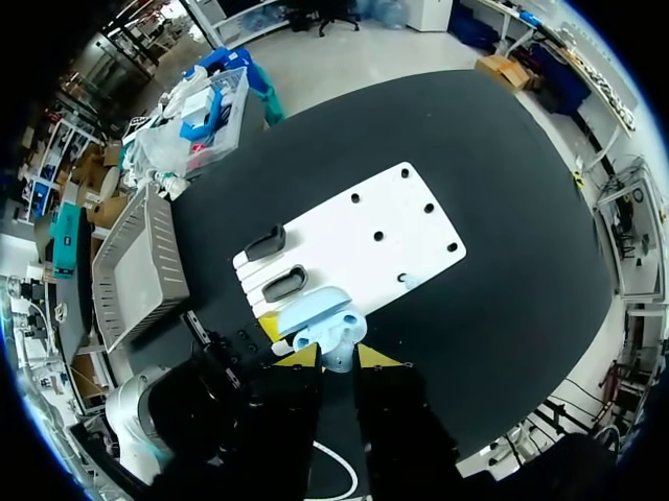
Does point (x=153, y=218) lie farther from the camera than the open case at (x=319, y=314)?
yes

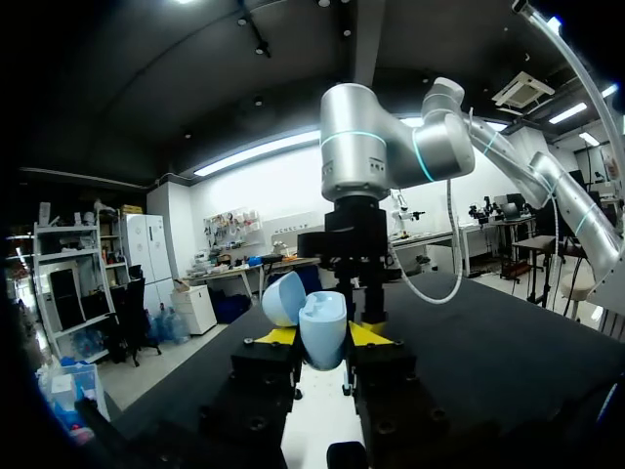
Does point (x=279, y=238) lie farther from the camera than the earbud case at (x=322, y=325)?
yes

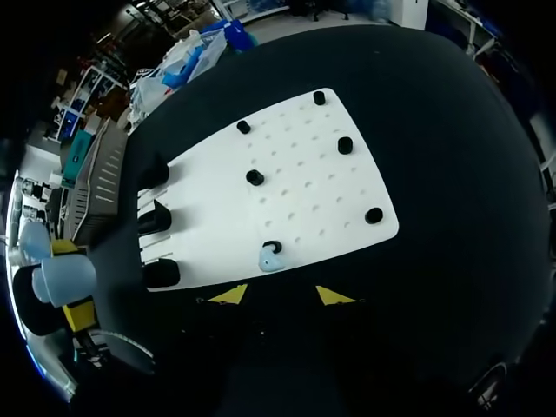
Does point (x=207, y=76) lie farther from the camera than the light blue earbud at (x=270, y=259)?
yes

